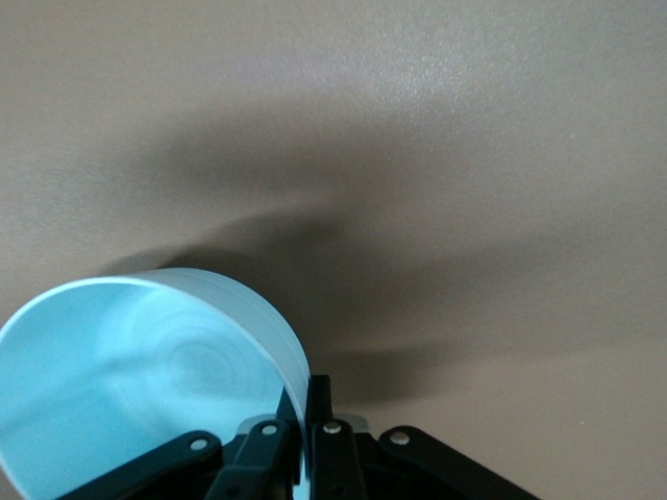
the surface at (379, 278) / the surface at (334, 288) distance = 1.9 cm
distant one of the surface at (379, 278), the surface at (360, 55) = the surface at (379, 278)
distance from camera to the surface at (412, 227) = 15.4 cm
depth at the surface at (604, 97) = 13.6 cm
